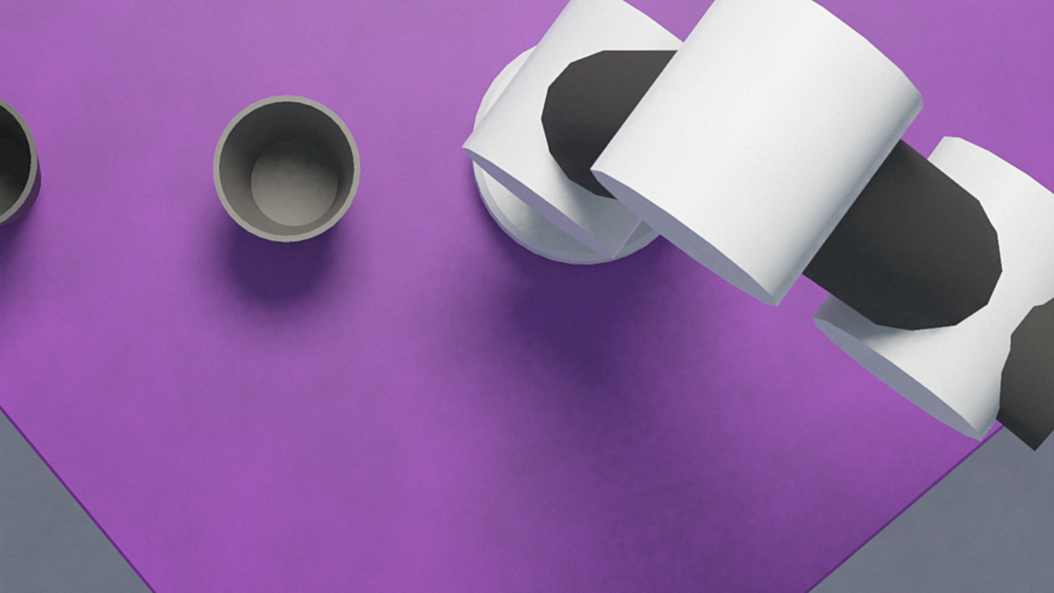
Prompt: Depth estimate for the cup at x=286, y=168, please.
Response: about 1.73 meters

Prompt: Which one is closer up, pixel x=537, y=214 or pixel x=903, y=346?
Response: pixel x=903, y=346

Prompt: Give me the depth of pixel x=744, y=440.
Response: about 1.74 meters

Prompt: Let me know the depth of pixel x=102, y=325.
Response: about 1.73 meters

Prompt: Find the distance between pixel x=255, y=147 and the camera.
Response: about 1.71 meters

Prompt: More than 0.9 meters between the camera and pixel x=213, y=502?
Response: yep

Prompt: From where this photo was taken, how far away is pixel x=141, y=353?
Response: about 1.73 meters

